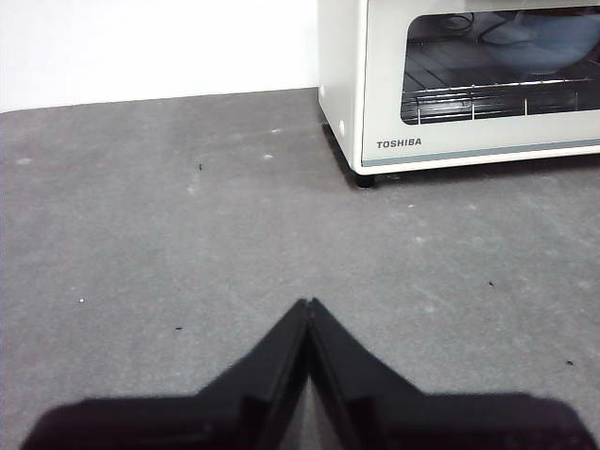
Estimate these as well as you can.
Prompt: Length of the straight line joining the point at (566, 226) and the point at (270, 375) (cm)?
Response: ~35.4 cm

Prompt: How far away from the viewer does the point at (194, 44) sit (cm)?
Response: ~63.6 cm

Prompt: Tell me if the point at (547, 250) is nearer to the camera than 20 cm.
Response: No

